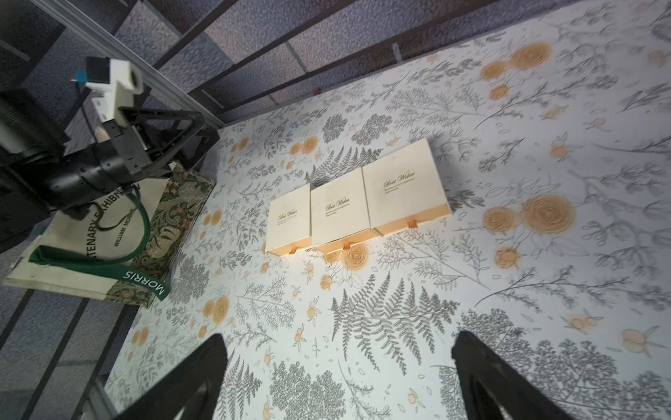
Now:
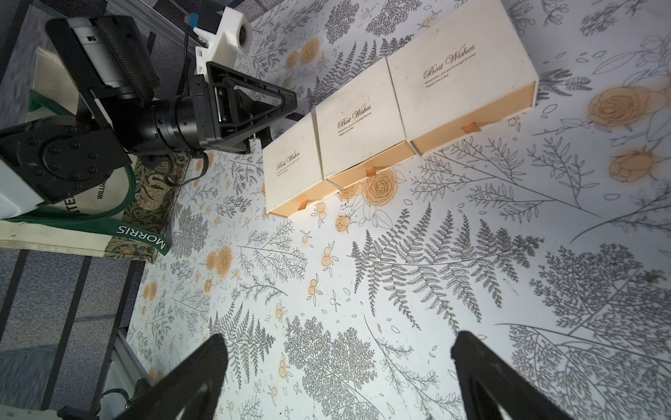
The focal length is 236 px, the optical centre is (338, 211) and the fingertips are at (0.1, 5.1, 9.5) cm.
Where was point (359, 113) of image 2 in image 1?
[341, 203]
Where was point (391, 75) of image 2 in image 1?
[364, 179]
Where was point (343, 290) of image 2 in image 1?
[323, 338]
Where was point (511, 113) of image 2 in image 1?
[438, 216]
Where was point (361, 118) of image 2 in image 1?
[342, 206]
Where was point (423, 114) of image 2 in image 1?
[382, 211]
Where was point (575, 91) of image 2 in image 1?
[476, 205]
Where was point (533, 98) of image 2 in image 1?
[449, 210]
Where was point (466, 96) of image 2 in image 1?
[408, 204]
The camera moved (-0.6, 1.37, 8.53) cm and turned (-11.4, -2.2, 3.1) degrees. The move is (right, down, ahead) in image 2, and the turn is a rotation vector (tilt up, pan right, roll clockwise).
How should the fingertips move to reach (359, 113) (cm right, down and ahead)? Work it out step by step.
Match in image 1: (341, 203)
Lens distortion: small, but non-square pixels can throw off triangulation
Depth by eye ≈ 23.4 cm
Right of the camera ≈ 2.1 cm
Down from the camera ≈ -9.1 cm
Offset = (right, down, depth) - fingertips = (2.1, -9.1, 23.4) - (0.1, 5.1, 9.5) = (2.0, -14.2, 13.9) cm
Between the fingers? no
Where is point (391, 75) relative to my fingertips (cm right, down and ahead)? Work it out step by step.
Match in image 1: (364, 179)
Lens distortion: small, but non-square pixels can throw off triangulation
Depth by eye ≈ 22.0 cm
Right of the camera ≈ 5.0 cm
Down from the camera ≈ -11.9 cm
Offset = (right, down, depth) - fingertips = (5.0, -11.9, 22.0) - (0.1, 5.1, 9.5) = (4.9, -17.0, 12.5) cm
Between the fingers? no
